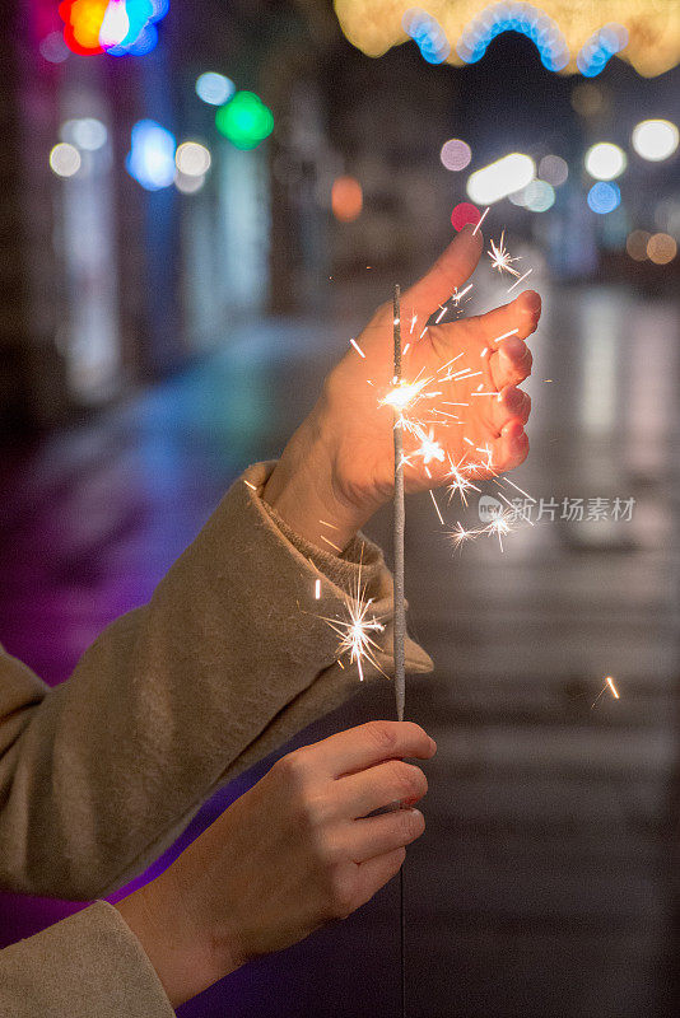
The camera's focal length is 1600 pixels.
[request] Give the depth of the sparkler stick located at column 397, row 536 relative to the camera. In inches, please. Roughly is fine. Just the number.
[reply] 29
